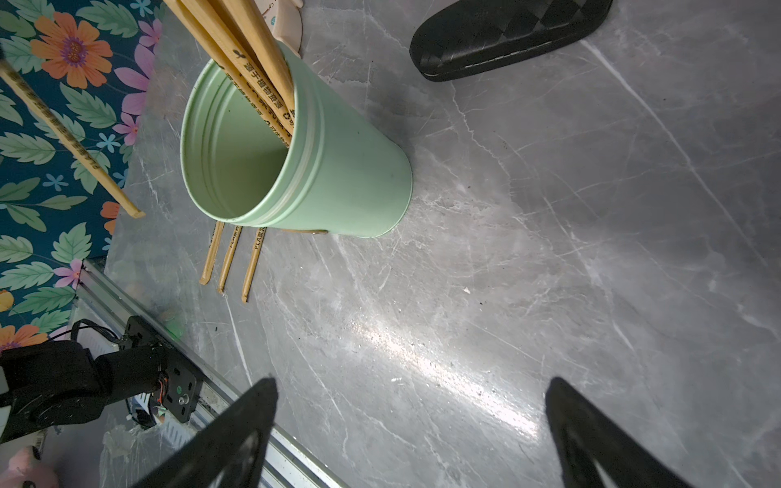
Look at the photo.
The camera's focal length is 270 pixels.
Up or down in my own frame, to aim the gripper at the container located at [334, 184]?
Move the gripper up.
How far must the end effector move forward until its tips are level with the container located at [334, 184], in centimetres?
Roughly 10.7 centimetres ahead of the tips.
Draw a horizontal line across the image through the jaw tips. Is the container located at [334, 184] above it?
Yes.
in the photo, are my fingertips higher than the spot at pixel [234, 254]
No.
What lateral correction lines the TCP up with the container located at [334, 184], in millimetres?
That's 44 millimetres left.
